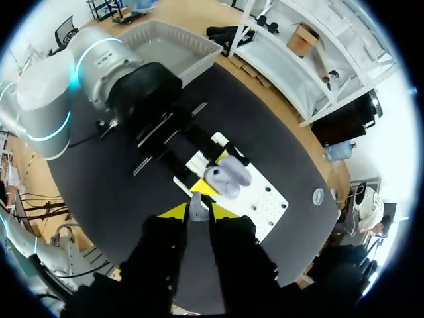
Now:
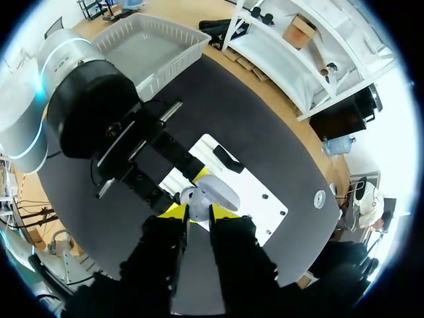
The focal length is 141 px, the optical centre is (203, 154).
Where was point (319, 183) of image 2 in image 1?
[318, 183]
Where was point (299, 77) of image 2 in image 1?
[302, 84]
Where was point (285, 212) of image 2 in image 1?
[286, 206]
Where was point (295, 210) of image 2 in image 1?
[295, 205]
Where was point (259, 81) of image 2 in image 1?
[263, 88]
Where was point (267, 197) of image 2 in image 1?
[269, 190]
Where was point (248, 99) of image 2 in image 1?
[253, 104]
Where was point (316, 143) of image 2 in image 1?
[317, 148]
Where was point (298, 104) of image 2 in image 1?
[300, 110]
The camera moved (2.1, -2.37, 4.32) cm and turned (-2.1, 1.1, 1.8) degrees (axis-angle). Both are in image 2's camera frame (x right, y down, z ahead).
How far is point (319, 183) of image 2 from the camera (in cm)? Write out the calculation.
Same point in image 1: (318, 183)
Lens distortion: too large to triangulate
Depth by eye ~ 34.3 cm
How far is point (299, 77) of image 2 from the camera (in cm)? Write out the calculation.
Same point in image 1: (302, 84)
Lens distortion: too large to triangulate
Depth by eye ~ 117.5 cm
